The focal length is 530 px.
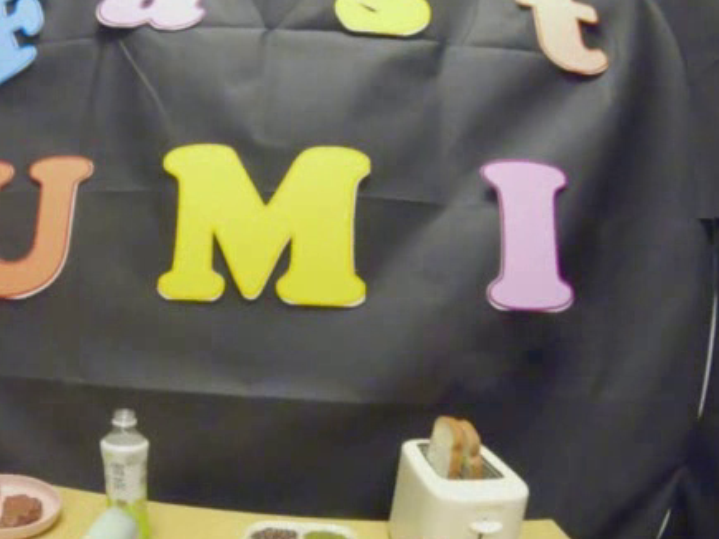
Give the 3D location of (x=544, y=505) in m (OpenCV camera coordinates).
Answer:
(0.372, 0.490, 0.878)

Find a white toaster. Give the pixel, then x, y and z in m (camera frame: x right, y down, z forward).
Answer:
[458,510], at (0.118, 0.294, 0.521)

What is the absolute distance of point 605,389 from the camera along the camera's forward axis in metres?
0.908

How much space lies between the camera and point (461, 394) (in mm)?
883

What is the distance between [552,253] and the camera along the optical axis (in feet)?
3.031

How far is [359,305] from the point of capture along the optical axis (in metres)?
0.878

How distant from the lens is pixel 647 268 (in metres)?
0.925

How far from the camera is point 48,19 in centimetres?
86.2

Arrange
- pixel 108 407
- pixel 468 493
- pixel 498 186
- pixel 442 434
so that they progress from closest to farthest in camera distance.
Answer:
pixel 468 493, pixel 442 434, pixel 108 407, pixel 498 186

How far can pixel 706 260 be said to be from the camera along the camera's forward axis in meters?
0.911

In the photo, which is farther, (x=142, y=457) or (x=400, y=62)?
(x=400, y=62)

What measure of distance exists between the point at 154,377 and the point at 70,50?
0.760 m

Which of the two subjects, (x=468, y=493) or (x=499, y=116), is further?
(x=499, y=116)

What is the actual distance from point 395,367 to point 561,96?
27.32 inches

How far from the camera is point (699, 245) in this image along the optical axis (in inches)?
35.99

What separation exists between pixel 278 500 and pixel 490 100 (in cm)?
91.4

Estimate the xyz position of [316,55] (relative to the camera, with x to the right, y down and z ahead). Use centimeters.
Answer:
(-6.3, -46.0, 91.4)

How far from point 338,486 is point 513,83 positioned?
0.913m

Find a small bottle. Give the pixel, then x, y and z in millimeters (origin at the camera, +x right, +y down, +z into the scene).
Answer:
(123, 467), at (-285, 270, 559)
